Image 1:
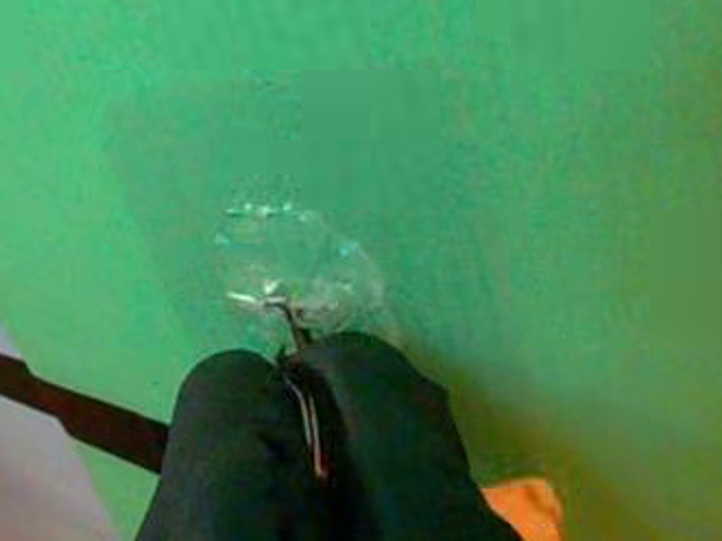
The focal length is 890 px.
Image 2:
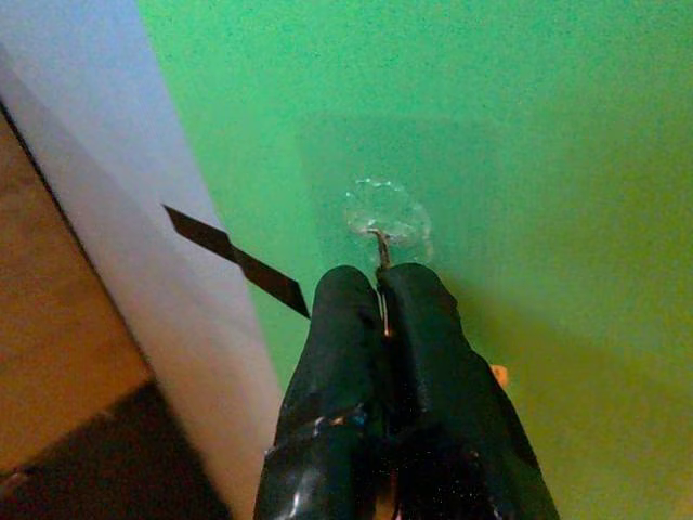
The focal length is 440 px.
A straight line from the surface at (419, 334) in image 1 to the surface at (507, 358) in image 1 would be 1 cm long.
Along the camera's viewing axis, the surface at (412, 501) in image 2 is 6 cm out.
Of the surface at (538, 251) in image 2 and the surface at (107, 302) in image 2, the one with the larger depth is the surface at (107, 302) in image 2.
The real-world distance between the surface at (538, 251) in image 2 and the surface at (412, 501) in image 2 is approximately 5 cm.
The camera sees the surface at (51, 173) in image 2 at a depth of 40 cm.
